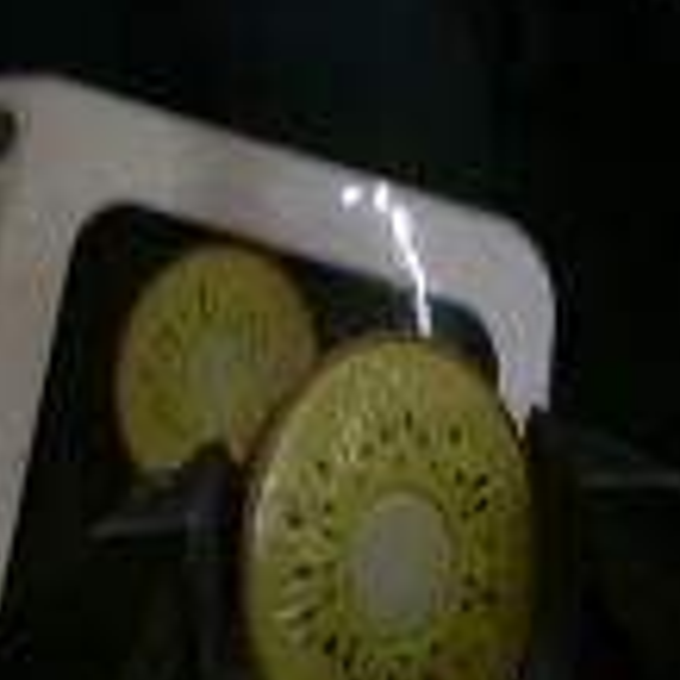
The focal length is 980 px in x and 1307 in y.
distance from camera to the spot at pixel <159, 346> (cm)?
21 cm

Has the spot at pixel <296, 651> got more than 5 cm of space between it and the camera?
yes

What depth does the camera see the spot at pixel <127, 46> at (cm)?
29 cm

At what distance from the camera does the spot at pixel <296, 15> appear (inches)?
12 in

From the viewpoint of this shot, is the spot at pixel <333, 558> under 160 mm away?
yes

